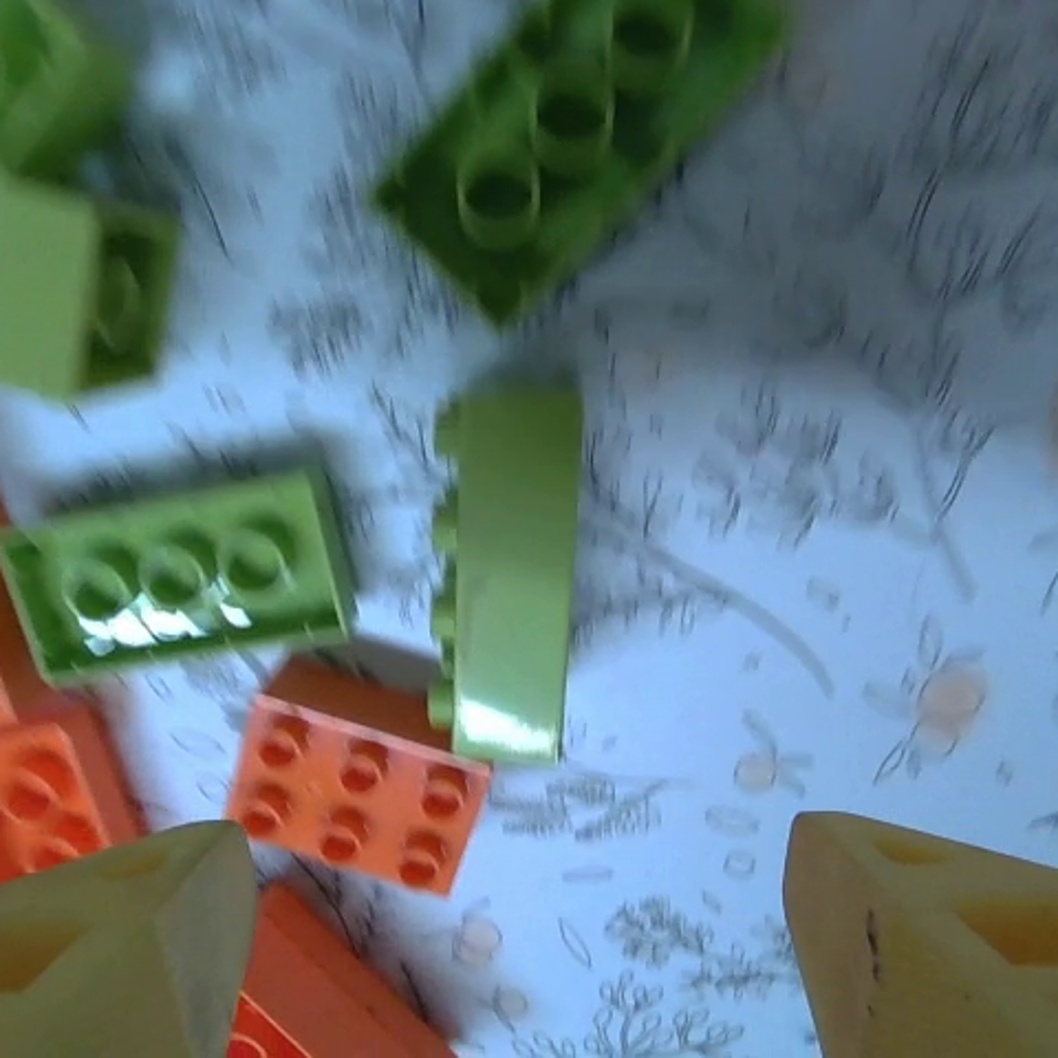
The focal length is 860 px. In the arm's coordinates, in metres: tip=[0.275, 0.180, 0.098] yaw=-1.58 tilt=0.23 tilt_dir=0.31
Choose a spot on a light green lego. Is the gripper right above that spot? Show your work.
Light green lego: pixel (505, 523)
Spot straight below the gripper: (537, 672)
Offset right in the image ≈ -0.005 m
Offset up in the image ≈ 0.026 m
Image right, in the arm's axes = (cos(yaw), sin(yaw)) = (cos(-1.58), sin(-1.58)) = (-0.009, -1.000)
Image up, in the arm's axes = (-sin(yaw), cos(yaw)) = (1.000, -0.009)
Move = offset right * image right + offset up * image up = -0.005 * (-0.009, -1.000) + 0.026 * (1.000, -0.009) = (0.026, 0.005) m
Goal = tip + move = (0.275, 0.180) + (0.026, 0.005) = (0.301, 0.185) m
Length of the move = sqrt(0.026^2 + 0.005^2) = 0.026 m
Lined up (within 0.02 m)? 0.026 >= 0.02, so no
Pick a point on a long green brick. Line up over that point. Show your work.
Long green brick: pixel (5, 82)
Spot straight below the gripper: (537, 672)
Offset right in the image ≈ -0.084 m
Offset up in the image ≈ 0.096 m
Image right, in the arm's axes = (cos(yaw), sin(yaw)) = (cos(-1.58), sin(-1.58)) = (-0.009, -1.000)
Image up, in the arm's axes = (-sin(yaw), cos(yaw)) = (1.000, -0.009)
Move = offset right * image right + offset up * image up = -0.084 * (-0.009, -1.000) + 0.096 * (1.000, -0.009) = (0.097, 0.083) m
Goal = tip + move = (0.275, 0.180) + (0.097, 0.083) = (0.372, 0.263) m
Length of the move = sqrt(0.097^2 + 0.083^2) = 0.128 m
Lined up before moving (within 0.02 m)? 0.128 >= 0.02, so no
